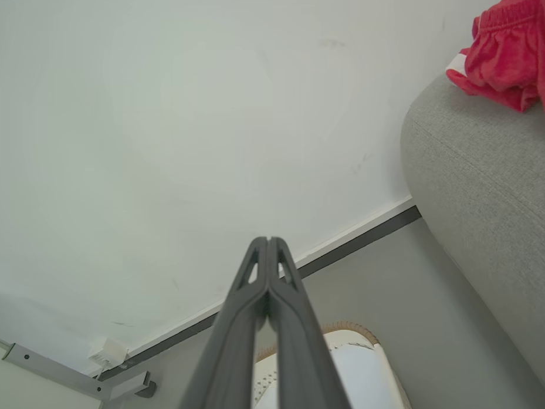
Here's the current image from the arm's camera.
Judging by eye, the spot at pixel [438, 229] is three hundred eighty-three millimetres from the camera.
A string stretched from the clothing at [537, 70] to the seat at [513, 217] would measure one hundred nine millimetres.
The vector from the spot at pixel [438, 229] to the spot at pixel [478, 371] has a length of two hundred thirty-one millimetres.
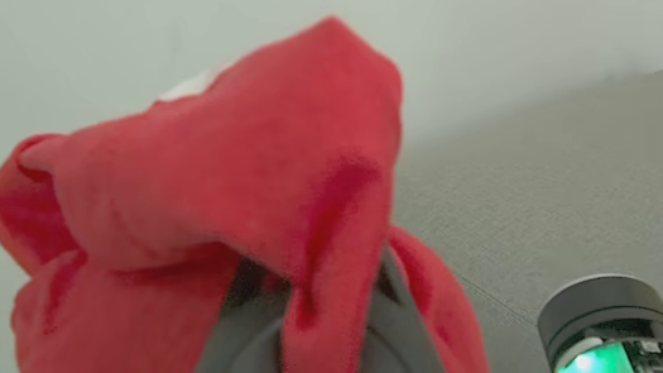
Judging by eye, the spot at pixel [310, 166] is eighty-four millimetres from the camera.
A string stretched from the spot at pixel [515, 75] to the spot at pixel [601, 19] would measure two hundred seventy-three millimetres.
The vector from the spot at pixel [310, 166] to the spot at pixel [34, 76] has a length of five hundred two millimetres.
